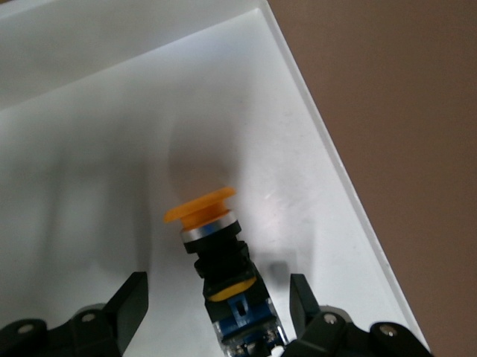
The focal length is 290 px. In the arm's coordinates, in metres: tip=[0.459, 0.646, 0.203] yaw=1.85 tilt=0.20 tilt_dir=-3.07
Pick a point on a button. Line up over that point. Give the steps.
Button: at (220, 276)
Where the gripper would land: (221, 284)
Error right in the image ≈ 0.000 m
Error up in the image ≈ 0.012 m
Image right, in the arm's axes = (cos(yaw), sin(yaw)) = (cos(1.85), sin(1.85)) = (-0.276, 0.961)
Image up, in the arm's axes = (-sin(yaw), cos(yaw)) = (-0.961, -0.276)
Move = error right × image right + error up × image up = 0.000 × (-0.276, 0.961) + 0.012 × (-0.961, -0.276) = (-0.012, -0.003) m
Goal = tip + move = (0.459, 0.646) + (-0.012, -0.003) = (0.447, 0.643) m
Distance to move = √((-0.012)² + (-0.003)²) = 0.012 m
Lined up before the move (within 0.02 m)? 0.012 < 0.02, so yes
